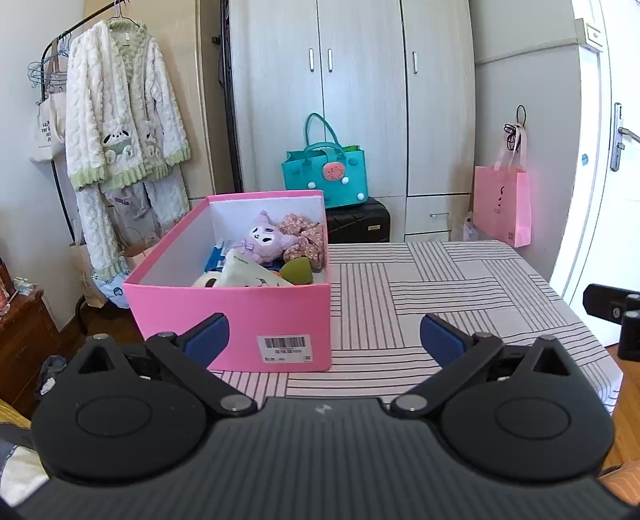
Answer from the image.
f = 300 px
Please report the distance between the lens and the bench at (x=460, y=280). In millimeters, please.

roughly 429 millimeters

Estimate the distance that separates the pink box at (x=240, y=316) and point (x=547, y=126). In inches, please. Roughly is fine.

roughly 40 inches

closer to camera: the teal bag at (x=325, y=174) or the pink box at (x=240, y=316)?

the pink box

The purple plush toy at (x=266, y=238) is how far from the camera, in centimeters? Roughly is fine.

roughly 45 centimeters

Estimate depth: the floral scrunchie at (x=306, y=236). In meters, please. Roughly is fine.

roughly 0.45 meters

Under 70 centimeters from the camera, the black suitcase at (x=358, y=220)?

no

